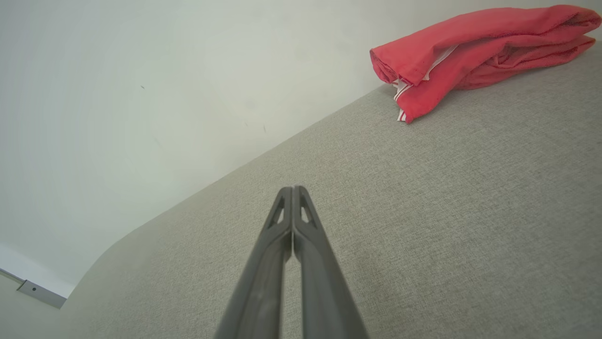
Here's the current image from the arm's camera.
Depth reading at the surface at column 467, row 295 in inches?
around 5 inches

which of the surface at column 396, row 283 and the surface at column 108, row 196 does the camera see from farther away
the surface at column 108, row 196

depth from camera for the surface at column 265, row 161
In inches, please.
around 17 inches

